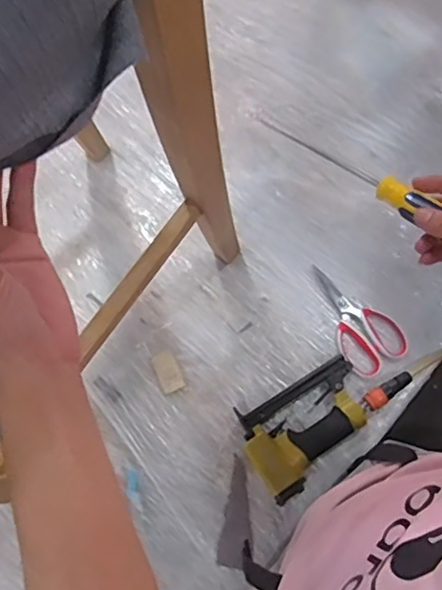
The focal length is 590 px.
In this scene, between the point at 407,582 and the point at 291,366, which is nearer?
the point at 407,582

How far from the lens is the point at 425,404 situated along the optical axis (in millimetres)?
1424

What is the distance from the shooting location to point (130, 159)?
98.7cm

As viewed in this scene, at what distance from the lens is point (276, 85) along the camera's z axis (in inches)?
40.10

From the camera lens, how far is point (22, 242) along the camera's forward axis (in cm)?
36.7

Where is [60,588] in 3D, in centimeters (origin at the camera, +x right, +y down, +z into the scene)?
(-8.6, 15.7, 32.3)

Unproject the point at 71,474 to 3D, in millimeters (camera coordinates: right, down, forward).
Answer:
(-83, 100, 333)

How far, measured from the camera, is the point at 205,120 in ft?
1.76

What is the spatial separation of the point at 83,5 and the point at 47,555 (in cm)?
29.0

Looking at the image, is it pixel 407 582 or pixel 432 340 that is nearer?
pixel 407 582

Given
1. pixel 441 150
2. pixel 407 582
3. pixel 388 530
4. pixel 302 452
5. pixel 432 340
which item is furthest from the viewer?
pixel 441 150

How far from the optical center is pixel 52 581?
0.32 m

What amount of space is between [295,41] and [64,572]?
96.3 centimetres

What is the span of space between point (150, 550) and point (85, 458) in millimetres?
515

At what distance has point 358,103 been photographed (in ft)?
3.26

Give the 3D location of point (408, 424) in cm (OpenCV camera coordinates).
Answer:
(44.6, 30.5, 137.1)

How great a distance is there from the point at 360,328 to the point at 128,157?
47.3 cm

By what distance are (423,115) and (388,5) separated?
0.788 ft

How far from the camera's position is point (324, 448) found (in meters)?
0.83

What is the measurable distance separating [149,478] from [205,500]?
0.08 metres

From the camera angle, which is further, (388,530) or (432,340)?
(432,340)

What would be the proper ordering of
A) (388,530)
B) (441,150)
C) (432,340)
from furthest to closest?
(441,150) > (432,340) > (388,530)

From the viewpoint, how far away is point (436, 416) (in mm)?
1421
